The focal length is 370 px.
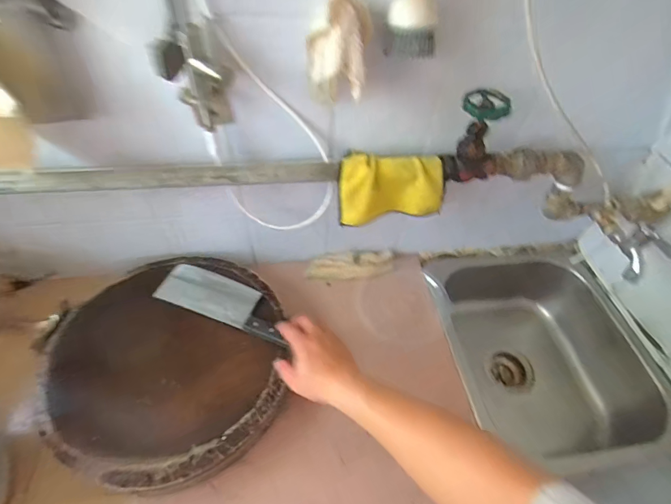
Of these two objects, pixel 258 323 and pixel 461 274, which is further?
pixel 461 274

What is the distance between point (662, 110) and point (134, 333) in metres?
0.867

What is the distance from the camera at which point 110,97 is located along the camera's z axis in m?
0.468

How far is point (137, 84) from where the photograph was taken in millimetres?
463

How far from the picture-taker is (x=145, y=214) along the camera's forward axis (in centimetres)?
64.6

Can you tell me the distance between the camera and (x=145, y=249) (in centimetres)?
68.3

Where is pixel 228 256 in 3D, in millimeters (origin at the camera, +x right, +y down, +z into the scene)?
(-210, 8, 722)

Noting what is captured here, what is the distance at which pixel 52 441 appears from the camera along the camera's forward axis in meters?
0.506

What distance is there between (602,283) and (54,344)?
99.3 centimetres

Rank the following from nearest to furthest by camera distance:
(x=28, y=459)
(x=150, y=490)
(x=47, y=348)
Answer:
(x=150, y=490), (x=28, y=459), (x=47, y=348)

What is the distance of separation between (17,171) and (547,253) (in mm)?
929

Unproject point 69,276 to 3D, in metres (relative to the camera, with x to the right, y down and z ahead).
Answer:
(-0.473, 0.043, 0.656)

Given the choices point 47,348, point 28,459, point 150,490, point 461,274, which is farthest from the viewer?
point 461,274

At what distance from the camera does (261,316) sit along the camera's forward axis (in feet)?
2.069

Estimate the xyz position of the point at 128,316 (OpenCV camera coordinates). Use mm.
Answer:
(-344, 108, 611)

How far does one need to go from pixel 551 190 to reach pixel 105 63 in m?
0.645

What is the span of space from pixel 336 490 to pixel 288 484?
70mm

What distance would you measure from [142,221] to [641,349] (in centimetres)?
93.0

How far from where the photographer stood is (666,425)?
614 millimetres

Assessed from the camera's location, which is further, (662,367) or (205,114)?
(662,367)

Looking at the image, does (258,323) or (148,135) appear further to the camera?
(258,323)

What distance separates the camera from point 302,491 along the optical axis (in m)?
0.531

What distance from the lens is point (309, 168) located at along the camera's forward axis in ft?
1.697
